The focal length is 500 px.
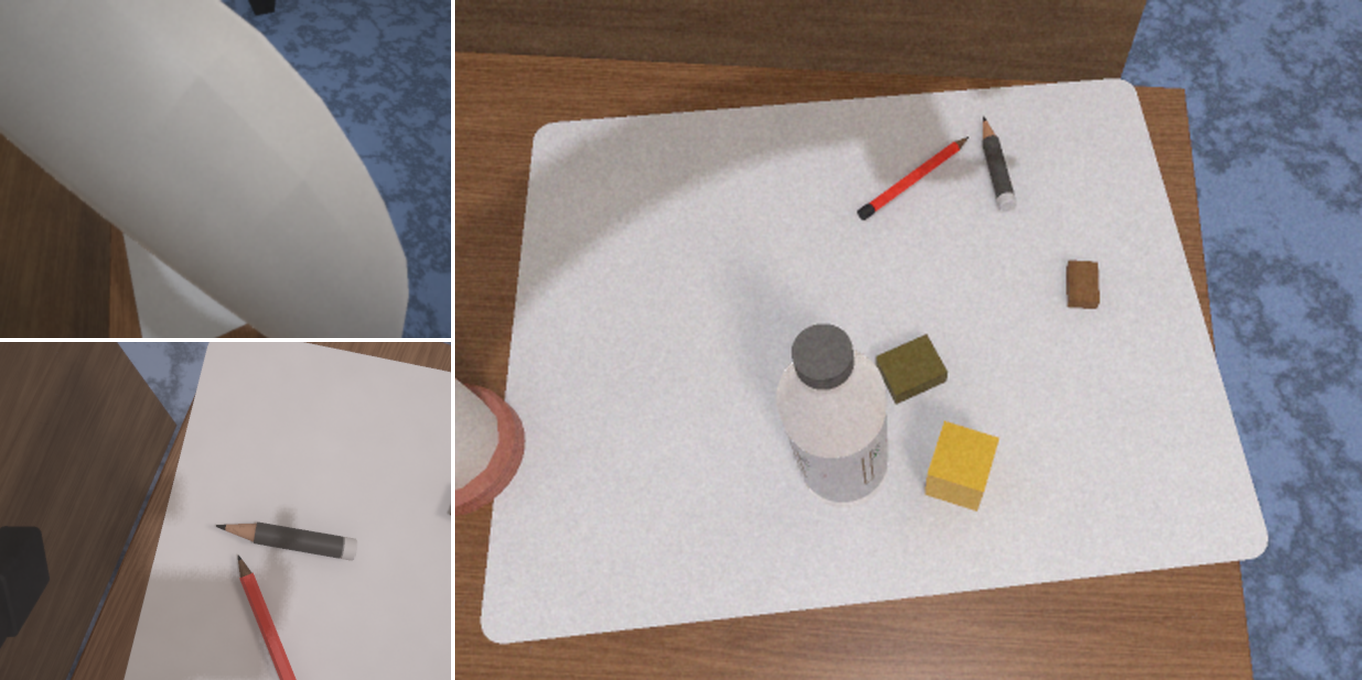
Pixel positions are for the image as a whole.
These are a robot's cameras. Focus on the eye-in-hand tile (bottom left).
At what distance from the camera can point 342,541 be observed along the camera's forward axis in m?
0.322

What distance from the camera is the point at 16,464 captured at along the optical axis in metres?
0.595

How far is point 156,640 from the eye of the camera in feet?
1.117

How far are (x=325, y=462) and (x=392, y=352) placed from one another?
90mm

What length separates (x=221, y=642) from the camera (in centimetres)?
33.7

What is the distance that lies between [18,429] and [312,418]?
1.225 ft

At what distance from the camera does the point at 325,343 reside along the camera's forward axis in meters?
0.346

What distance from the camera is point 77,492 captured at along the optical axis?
31.65 inches

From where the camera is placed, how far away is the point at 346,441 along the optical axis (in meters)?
0.340

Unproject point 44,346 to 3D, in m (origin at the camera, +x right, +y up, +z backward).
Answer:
(-0.200, 0.182, -0.552)

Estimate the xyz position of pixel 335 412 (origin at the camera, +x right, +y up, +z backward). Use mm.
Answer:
(76, 67, -342)

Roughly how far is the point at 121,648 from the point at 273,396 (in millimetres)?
202

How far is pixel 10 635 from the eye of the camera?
0.098m
